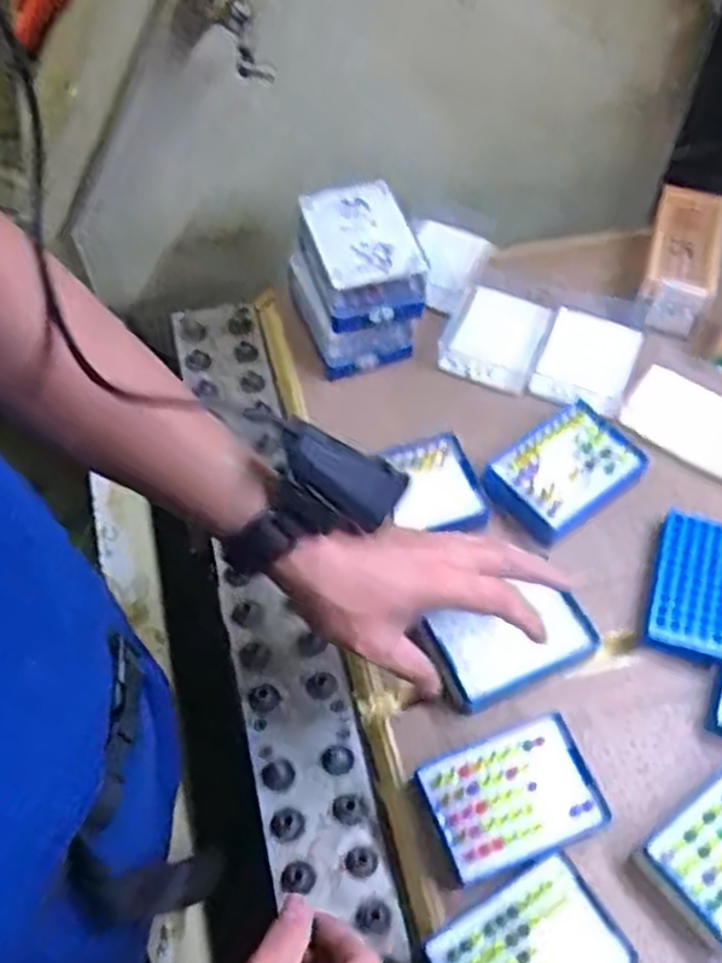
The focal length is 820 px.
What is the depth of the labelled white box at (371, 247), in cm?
66.6
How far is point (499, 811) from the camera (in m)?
0.508
